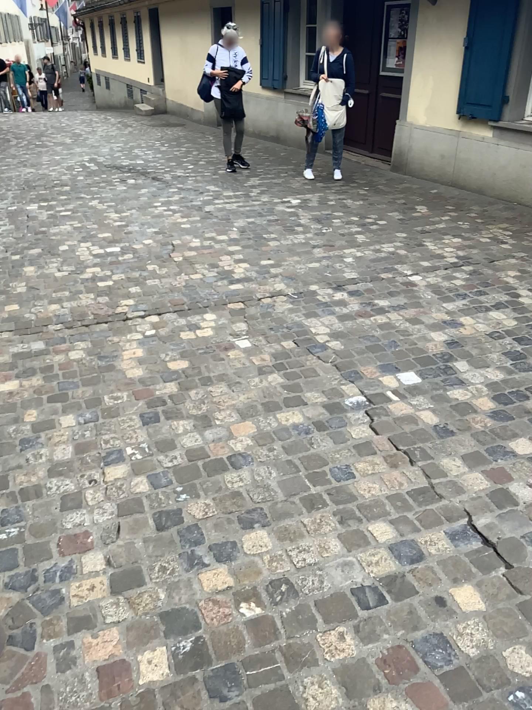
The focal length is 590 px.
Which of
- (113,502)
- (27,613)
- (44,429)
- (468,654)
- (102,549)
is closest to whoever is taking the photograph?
(468,654)

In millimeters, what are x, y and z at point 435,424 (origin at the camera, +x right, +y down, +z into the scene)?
(713, 323, 2473)

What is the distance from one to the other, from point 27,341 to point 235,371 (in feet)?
3.84

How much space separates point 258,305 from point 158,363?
856 millimetres

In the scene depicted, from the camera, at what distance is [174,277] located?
396 centimetres

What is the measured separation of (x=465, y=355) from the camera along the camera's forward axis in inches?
117

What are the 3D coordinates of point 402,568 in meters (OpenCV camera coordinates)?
(0.42, 0.67, 1.79)

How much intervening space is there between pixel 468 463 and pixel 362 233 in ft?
9.82

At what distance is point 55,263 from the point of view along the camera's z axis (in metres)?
4.25

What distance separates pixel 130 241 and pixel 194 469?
2926 mm

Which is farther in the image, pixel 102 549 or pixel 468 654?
pixel 102 549

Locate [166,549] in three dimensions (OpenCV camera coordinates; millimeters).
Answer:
(-310, 635, 1858)

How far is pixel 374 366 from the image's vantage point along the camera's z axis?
2879mm

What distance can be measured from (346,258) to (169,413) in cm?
226

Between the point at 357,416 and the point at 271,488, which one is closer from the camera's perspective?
the point at 271,488

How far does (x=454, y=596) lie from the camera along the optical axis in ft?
5.59

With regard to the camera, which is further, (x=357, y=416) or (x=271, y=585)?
(x=357, y=416)

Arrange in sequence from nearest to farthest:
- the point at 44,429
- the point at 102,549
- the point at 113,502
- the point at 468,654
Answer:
the point at 468,654
the point at 102,549
the point at 113,502
the point at 44,429

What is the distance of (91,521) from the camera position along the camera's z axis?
1.96 metres

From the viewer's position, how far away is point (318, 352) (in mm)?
2998

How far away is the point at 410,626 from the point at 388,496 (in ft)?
1.74

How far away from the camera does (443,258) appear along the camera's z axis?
14.2 feet

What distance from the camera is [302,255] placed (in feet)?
14.3
